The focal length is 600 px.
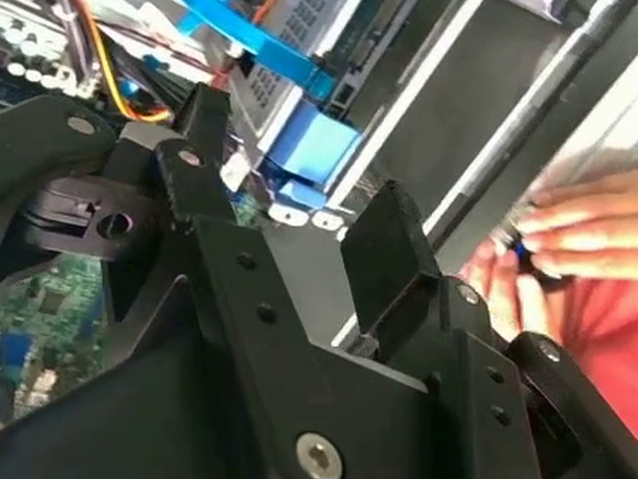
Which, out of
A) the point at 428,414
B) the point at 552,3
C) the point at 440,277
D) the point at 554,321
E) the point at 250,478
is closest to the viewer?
the point at 250,478

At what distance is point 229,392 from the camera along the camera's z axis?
2.78 inches

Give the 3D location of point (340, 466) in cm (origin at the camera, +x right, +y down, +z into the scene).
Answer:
(0.2, 2.4, 6.6)

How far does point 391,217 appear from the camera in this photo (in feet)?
0.47

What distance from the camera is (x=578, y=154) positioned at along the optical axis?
509 millimetres

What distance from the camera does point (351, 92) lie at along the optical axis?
8.98 inches

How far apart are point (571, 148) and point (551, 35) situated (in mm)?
284

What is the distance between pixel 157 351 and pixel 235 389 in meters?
0.01

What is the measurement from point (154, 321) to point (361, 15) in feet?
0.53

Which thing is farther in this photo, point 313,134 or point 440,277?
point 313,134

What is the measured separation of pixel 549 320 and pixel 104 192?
0.49 meters

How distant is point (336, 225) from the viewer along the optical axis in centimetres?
25.9

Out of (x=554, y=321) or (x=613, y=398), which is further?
(x=613, y=398)

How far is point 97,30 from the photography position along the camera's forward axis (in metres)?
0.27

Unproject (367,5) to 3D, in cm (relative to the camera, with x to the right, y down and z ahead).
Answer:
(1.8, -8.5, 21.5)

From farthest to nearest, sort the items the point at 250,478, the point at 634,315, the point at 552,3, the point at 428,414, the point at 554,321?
1. the point at 634,315
2. the point at 554,321
3. the point at 552,3
4. the point at 428,414
5. the point at 250,478

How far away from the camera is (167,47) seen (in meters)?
0.28

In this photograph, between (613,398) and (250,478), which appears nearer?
(250,478)

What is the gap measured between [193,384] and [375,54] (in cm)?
17.6

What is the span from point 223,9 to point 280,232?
23.2cm

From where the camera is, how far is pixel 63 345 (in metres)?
0.44

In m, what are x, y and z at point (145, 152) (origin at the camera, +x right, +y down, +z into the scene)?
(-0.032, -0.016, 0.108)

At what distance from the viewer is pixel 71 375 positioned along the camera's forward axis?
439 mm
